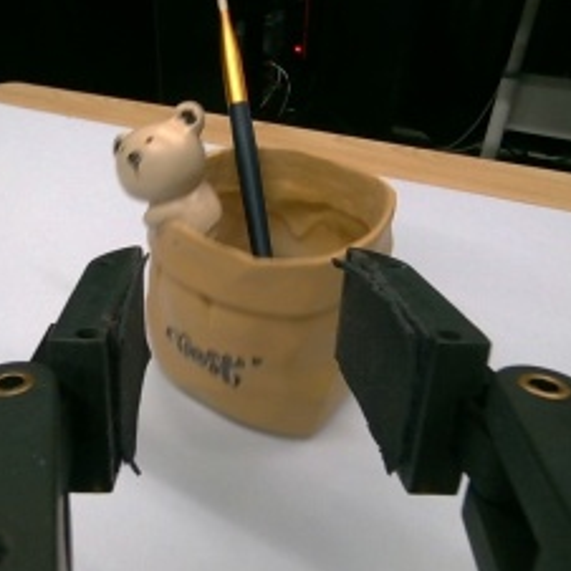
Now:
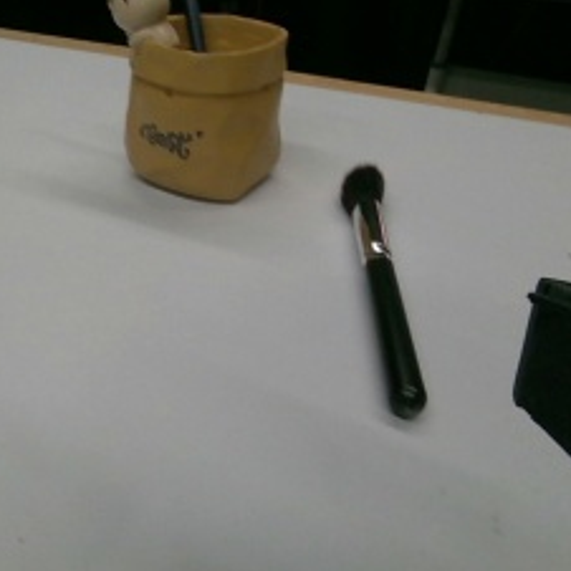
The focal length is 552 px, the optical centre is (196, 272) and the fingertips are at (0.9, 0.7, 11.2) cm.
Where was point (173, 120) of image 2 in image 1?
[215, 335]
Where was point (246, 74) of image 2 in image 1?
[328, 287]
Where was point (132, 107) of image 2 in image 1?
[153, 295]
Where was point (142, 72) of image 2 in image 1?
[166, 263]
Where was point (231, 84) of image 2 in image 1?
[305, 303]
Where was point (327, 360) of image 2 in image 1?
out of view
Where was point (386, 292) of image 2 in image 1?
out of view
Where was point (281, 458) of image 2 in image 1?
out of view
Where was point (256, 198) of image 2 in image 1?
[338, 429]
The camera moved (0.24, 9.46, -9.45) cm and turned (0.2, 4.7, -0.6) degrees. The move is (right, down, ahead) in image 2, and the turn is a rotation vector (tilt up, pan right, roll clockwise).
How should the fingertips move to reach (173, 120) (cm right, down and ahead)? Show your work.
Match in image 1: (215, 335)
Lens distortion: small
With the camera's turn undone = (215, 335) rotated by (-0.2, -4.7, 0.6) degrees = (169, 337)
Disparity in y = 337 − 120 = 217 px
Pixels from centre = 337 − 272 = 65 px
Depth = (focal length × move down − pixels from centre × move ahead) / disparity = (552 × 9.46 − 65 × (-9.45)) / 217 = (5221.92 − (-614.25)) / 217 = 5836.17 / 217 = 26.9 cm
Right of the camera = (x − centre x) × depth / focal length = (173 − 196) × 26.9 / 552 = -1.1 cm
Down from the camera = (y − centre y) × depth / focal length = (120 − 272) × 26.9 / 552 = -7.4 cm
From the fingertips = (right, down, depth) − fingertips = (-1.1, -7.4, 26.9) − (0.9, 0.7, 11.2) = (-2.0, -8.1, 15.7) cm
Between the fingers? no
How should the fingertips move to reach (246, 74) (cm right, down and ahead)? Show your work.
Match in image 1: (328, 287)
Lens distortion: small
With the camera's turn undone = (328, 287) rotated by (-0.2, -4.7, 0.6) degrees = (281, 290)
Disparity in y = 290 − 74 = 216 px
Pixels from centre = 290 − 272 = 18 px
Depth = (focal length × move down − pixels from centre × move ahead) / disparity = (552 × 9.46 − 18 × (-9.45)) / 216 = (5221.92 − (-170.1)) / 216 = 5392.02 / 216 = 25.0 cm
Right of the camera = (x − centre x) × depth / focal length = (246 − 196) × 25.0 / 552 = 2.3 cm
Down from the camera = (y − centre y) × depth / focal length = (74 − 272) × 25.0 / 552 = -9.0 cm
From the fingertips = (right, down, depth) − fingertips = (2.3, -9.0, 25.0) − (0.9, 0.7, 11.2) = (1.4, -9.7, 13.8) cm
Between the fingers? no
